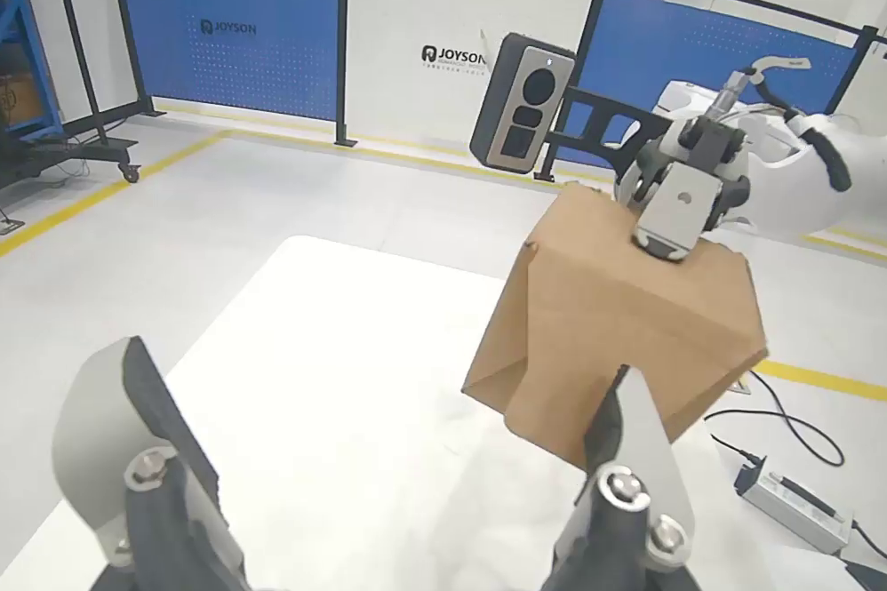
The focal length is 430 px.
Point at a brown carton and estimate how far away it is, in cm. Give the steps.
Position in the image: (585, 304)
Edges: (503, 290), (724, 389)
Size in the image = sqrt((724 - 503)**2 + (389 - 290)**2) = 242 px
True size ~ 8.0 cm
Distance from the camera = focal length * true size / size in the image = 430 * 8.0 / 242 = 14.2 cm
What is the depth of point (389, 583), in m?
0.313
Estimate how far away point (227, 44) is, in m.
2.738
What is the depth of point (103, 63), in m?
2.674
